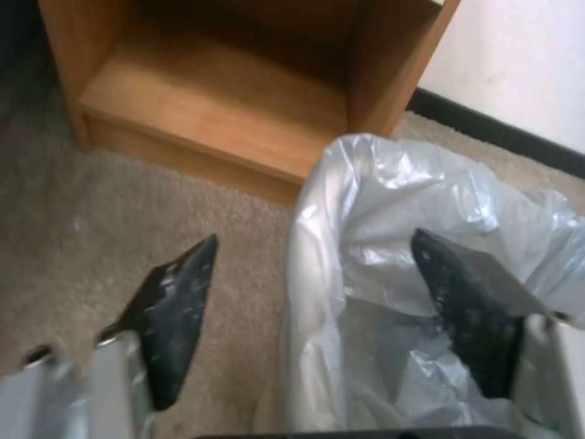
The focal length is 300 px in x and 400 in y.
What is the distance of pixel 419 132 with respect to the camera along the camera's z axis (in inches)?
25.53

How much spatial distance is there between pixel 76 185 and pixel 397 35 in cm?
45.3

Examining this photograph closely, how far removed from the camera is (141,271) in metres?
0.38

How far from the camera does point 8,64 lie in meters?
0.41

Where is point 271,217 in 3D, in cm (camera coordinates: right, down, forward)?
(-3.2, -0.7, 46.5)

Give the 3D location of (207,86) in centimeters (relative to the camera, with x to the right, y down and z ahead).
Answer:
(-13.2, -16.1, 46.1)

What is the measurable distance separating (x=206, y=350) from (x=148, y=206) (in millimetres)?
174

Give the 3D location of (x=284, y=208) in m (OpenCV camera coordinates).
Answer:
(-0.012, -0.018, 0.478)

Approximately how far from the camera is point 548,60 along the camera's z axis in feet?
1.89

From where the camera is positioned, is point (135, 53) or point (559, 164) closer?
point (135, 53)

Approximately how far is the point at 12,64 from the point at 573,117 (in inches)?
41.09

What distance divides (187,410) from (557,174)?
34.91 inches

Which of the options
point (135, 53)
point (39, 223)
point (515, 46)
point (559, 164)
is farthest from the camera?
point (559, 164)

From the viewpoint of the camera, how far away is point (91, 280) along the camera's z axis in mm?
353

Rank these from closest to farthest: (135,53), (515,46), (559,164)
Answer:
1. (135,53)
2. (515,46)
3. (559,164)

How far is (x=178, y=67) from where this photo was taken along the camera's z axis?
458 millimetres

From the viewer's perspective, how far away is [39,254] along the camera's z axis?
0.35m

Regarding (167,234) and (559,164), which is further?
(559,164)

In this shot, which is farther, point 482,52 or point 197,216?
point 482,52

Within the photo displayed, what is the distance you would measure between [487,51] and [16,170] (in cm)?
80.4

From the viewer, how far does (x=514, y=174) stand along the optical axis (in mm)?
667

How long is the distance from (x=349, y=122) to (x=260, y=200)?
18.7cm

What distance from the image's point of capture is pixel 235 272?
0.41m
